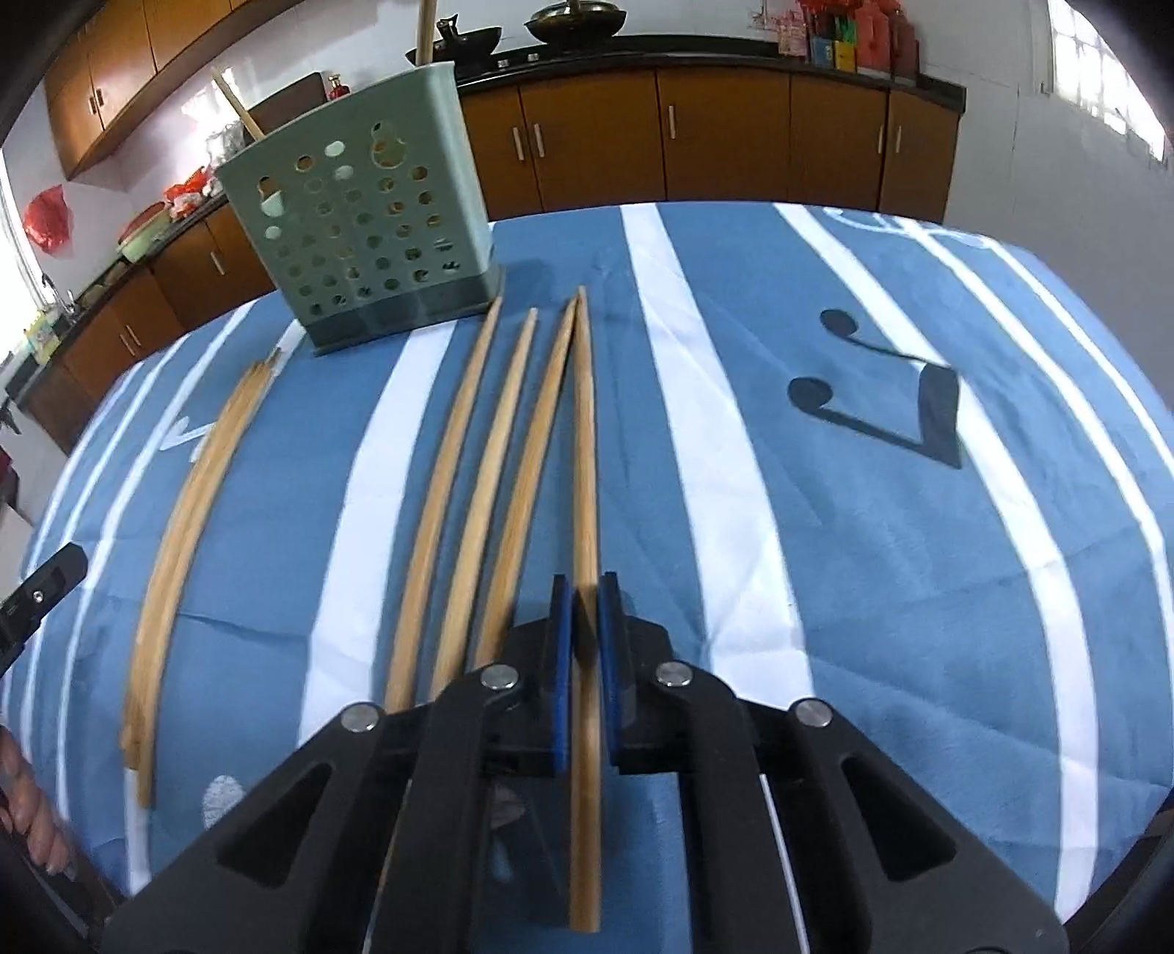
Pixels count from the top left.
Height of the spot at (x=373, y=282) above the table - 4 centimetres
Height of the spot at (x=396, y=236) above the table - 6 centimetres
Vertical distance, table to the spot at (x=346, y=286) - 4 centimetres
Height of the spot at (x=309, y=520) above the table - 0 centimetres
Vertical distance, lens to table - 13 centimetres
